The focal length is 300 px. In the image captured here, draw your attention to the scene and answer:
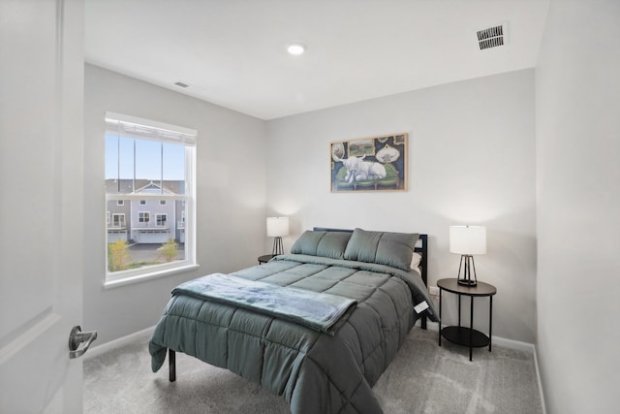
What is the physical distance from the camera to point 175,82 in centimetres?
311

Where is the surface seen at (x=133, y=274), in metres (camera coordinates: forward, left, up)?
(3.09, 1.83, -0.70)

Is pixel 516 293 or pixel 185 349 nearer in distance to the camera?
pixel 185 349

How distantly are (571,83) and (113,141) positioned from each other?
11.3 ft

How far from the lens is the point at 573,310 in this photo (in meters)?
1.22

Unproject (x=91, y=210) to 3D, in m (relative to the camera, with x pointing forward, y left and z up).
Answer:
(2.69, 1.97, -0.03)

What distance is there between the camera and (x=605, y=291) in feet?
2.73

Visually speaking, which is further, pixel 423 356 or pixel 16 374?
pixel 423 356

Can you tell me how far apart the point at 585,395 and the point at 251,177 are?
3.95m

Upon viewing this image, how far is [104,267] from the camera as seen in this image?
279 centimetres

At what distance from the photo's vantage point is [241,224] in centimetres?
420

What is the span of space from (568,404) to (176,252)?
11.5ft

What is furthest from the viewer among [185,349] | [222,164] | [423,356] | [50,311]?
[222,164]

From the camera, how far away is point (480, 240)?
8.82 feet

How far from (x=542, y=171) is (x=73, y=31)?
2.82 m

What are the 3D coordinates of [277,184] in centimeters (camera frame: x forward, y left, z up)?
(449, 49, 33)

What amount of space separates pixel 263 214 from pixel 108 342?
2.42 meters

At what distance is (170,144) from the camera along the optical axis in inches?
134

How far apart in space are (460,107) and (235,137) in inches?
109

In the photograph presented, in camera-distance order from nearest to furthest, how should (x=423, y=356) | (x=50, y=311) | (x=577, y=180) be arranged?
1. (x=50, y=311)
2. (x=577, y=180)
3. (x=423, y=356)

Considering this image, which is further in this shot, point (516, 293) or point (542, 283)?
point (516, 293)

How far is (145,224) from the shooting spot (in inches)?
127

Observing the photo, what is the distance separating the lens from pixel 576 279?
1.16 m
